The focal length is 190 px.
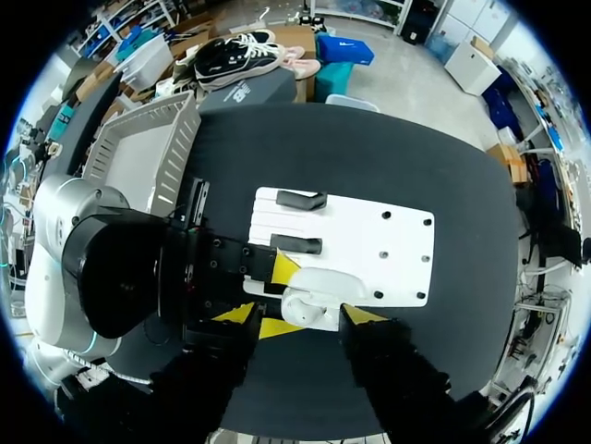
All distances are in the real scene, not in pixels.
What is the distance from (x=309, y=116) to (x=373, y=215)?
0.21 metres

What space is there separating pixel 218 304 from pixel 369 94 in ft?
5.41

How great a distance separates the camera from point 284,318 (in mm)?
115

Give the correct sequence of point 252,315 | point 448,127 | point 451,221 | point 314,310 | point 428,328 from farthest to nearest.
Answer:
point 448,127 > point 451,221 > point 428,328 > point 314,310 > point 252,315

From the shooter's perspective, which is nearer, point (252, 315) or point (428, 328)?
point (252, 315)

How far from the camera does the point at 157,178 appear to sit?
22.8 centimetres

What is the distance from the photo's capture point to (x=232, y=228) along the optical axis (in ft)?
0.95

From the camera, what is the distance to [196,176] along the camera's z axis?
1.000 ft

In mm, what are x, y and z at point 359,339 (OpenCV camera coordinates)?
(25, 45, 71)

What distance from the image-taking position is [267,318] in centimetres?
12.1

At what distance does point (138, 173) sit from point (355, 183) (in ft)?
1.50

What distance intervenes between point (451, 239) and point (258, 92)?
2.042 ft

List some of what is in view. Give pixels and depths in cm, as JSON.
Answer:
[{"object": "case", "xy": [314, 300], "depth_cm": 11.4}]

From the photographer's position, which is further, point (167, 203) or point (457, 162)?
point (457, 162)

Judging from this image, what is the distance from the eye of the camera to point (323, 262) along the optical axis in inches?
10.81

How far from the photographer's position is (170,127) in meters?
0.32

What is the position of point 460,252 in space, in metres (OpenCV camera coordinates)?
(0.307, 0.038, 0.278)

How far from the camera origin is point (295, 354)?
10.50 inches
